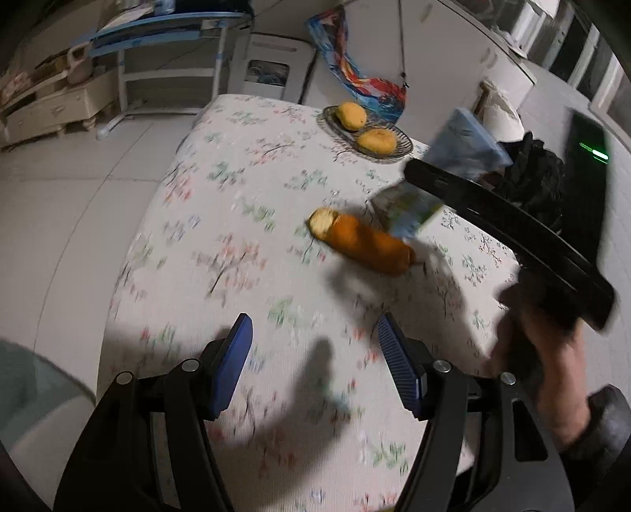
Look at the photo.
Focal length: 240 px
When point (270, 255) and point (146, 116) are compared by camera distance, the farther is point (146, 116).
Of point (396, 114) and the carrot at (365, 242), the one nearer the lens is the carrot at (365, 242).
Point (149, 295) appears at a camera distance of 5 inches.
